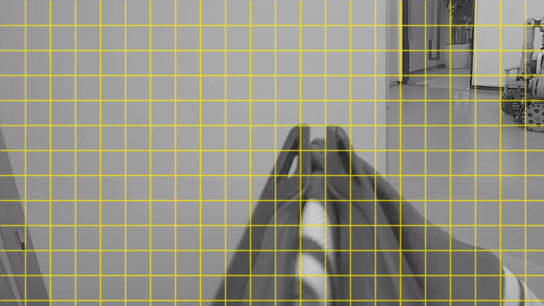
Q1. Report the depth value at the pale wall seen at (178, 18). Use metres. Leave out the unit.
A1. 0.603

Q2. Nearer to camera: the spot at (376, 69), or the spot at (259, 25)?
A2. spot at (259, 25)

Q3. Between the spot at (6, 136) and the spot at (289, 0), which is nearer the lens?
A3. spot at (6, 136)

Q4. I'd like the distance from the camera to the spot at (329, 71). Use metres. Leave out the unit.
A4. 0.871

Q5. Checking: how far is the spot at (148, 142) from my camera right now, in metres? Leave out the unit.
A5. 0.629

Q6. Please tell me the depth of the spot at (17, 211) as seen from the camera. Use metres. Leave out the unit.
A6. 0.538

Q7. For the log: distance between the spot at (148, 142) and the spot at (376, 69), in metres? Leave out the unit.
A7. 0.709

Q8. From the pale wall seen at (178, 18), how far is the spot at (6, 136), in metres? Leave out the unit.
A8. 0.320

